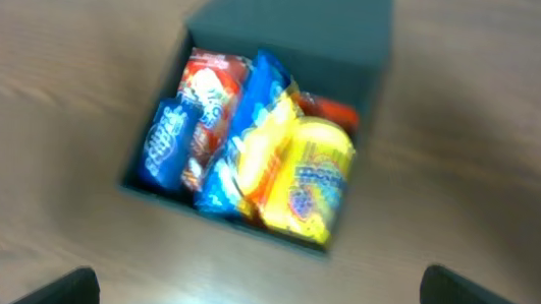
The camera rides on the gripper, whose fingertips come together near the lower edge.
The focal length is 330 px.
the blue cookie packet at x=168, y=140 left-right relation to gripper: left
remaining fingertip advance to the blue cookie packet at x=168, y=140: 21.6cm
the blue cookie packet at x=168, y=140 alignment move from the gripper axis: left by 8.1cm and down by 3.0cm
